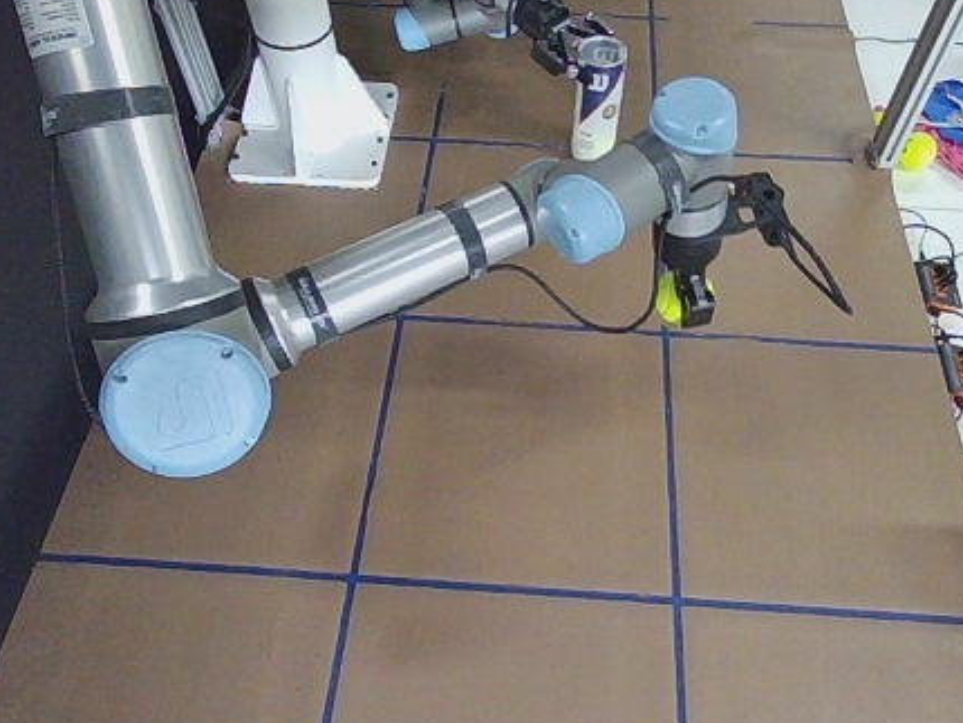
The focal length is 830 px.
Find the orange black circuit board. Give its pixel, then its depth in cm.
(937, 276), 137.9 cm
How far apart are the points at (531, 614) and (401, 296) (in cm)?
44.2
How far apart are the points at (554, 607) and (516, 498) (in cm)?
15.0
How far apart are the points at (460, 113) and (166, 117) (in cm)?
98.4
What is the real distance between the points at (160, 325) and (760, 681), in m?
0.76
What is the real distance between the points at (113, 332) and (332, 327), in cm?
22.1
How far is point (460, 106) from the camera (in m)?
1.53
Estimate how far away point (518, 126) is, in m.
1.51
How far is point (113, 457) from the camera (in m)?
1.12
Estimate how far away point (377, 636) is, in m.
0.98
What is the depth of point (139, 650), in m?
0.98
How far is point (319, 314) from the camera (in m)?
0.77
